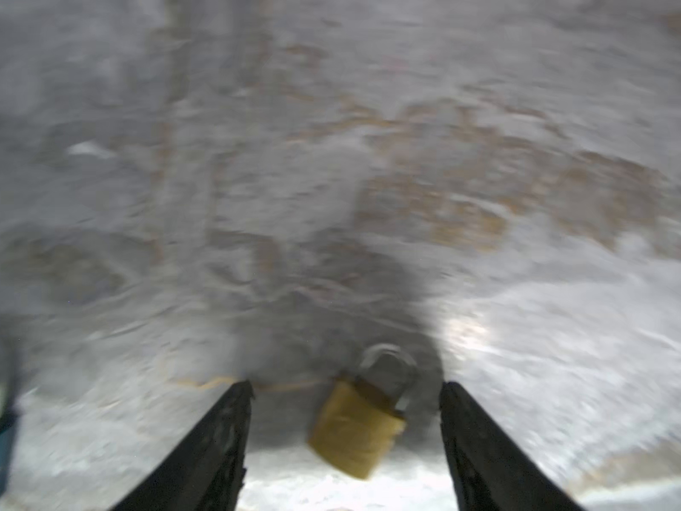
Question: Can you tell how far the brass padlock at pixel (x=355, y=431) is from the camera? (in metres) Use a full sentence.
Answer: The estimated depth of the brass padlock at pixel (x=355, y=431) from the camera is 0.097 metres.

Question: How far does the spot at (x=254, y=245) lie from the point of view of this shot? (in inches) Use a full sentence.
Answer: From where the picture was taken, the spot at (x=254, y=245) is about 3.8 inches away.

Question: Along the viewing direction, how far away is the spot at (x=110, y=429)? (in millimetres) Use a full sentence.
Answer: The z-distance from the camera to the spot at (x=110, y=429) is 111 millimetres.

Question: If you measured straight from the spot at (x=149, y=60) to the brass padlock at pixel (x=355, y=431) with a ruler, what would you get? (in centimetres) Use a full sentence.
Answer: Going straight from the spot at (x=149, y=60) to the brass padlock at pixel (x=355, y=431) covers 13.0 centimetres.

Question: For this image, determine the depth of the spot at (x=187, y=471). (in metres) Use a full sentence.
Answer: The camera sees the spot at (x=187, y=471) at a depth of 0.069 metres.

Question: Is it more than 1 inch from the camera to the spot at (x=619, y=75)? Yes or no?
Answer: Yes

